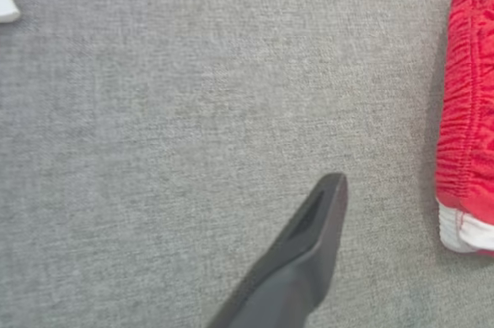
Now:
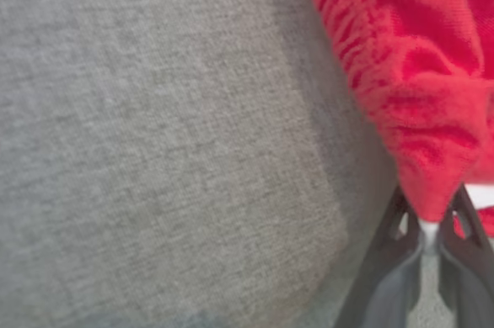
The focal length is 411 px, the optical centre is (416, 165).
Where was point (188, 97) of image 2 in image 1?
[396, 151]
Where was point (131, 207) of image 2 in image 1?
[365, 205]
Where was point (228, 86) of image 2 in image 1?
[416, 147]
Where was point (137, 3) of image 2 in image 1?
[377, 101]
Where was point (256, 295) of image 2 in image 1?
[420, 268]
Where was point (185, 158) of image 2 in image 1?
[392, 184]
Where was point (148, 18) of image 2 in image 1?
[381, 108]
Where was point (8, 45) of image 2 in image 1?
[321, 118]
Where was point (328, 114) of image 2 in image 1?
hidden
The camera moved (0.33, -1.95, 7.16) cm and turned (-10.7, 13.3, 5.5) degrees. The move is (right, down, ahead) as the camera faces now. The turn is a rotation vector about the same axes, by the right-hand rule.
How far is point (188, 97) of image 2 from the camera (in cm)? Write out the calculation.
Match in image 1: (396, 151)
Lens distortion: small
Corrected for the turn = (396, 151) rotated by (10.7, -13.3, -5.5) degrees = (290, 77)
Parallax in x = 290 - 188 = 102 px
Pixels from centre = 290 - 416 = -126 px
Depth = (focal length * move right - pixels from centre * move ahead) / parallax = (411 * 0.33 - (-126) * 7.16) / 102 = (135.63 - (-902.16)) / 102 = 1037.79 / 102 = 10.2 cm
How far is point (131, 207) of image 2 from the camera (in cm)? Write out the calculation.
Match in image 1: (365, 205)
Lens distortion: too large to triangulate
Estimated depth ≈ 8.8 cm
